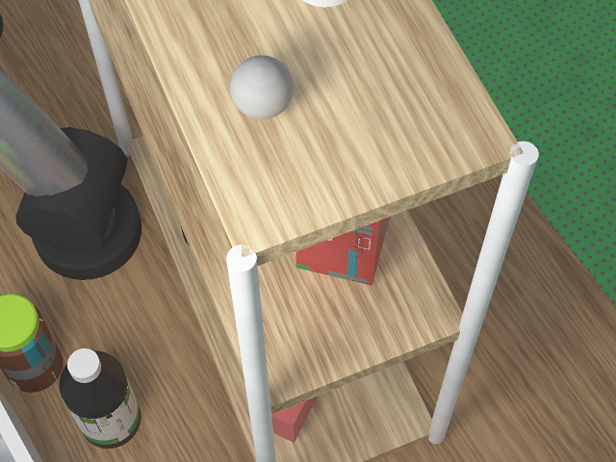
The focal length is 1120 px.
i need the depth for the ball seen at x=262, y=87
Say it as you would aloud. sixty-eight centimetres
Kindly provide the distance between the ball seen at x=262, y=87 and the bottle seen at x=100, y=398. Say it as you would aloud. fifty-one centimetres
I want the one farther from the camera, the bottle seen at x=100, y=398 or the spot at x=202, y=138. the bottle seen at x=100, y=398
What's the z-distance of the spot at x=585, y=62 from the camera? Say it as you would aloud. two hundred twenty-eight centimetres
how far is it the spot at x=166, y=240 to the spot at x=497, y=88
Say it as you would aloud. one hundred fourteen centimetres
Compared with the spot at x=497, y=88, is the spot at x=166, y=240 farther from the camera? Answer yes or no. no
